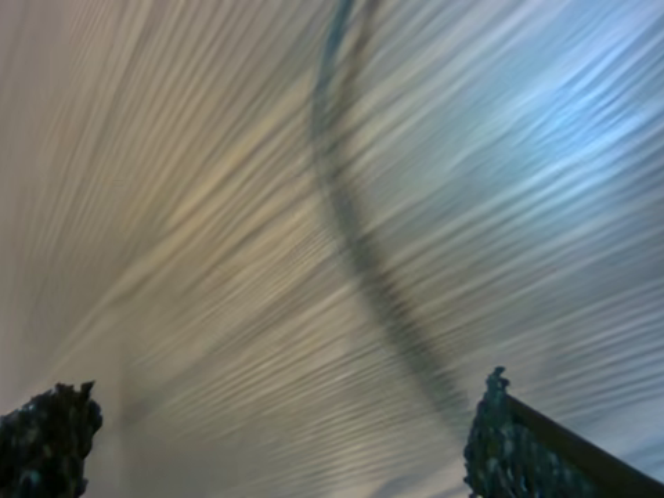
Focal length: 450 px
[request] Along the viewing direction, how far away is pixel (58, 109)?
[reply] About 28.9cm
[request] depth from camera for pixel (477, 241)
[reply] About 16.5cm
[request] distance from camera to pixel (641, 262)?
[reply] About 14.2cm
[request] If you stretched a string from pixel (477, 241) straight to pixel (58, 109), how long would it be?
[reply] About 28.5cm
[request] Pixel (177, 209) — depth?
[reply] About 24.1cm
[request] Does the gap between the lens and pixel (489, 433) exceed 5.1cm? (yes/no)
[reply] Yes
